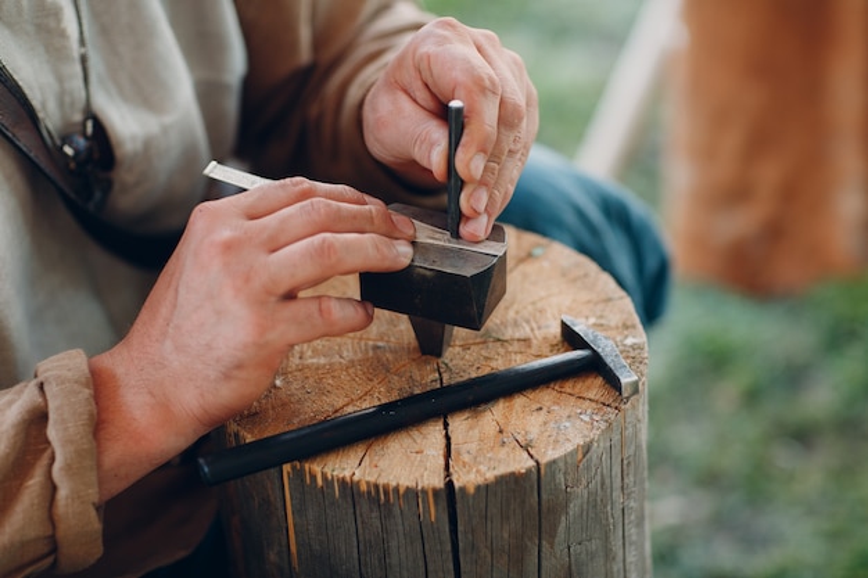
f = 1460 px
Prompt: What's the depth of the hammer in this frame?
Response: about 0.789 meters

Prompt: How far does the camera sit from point (456, 428)?
Response: about 0.794 meters

Prompt: I need to know which is nearer the camera, point (588, 230) or point (38, 478).
Response: point (38, 478)

Prompt: Where along the depth axis is point (448, 280), counting from the camera?
Response: about 0.787 meters

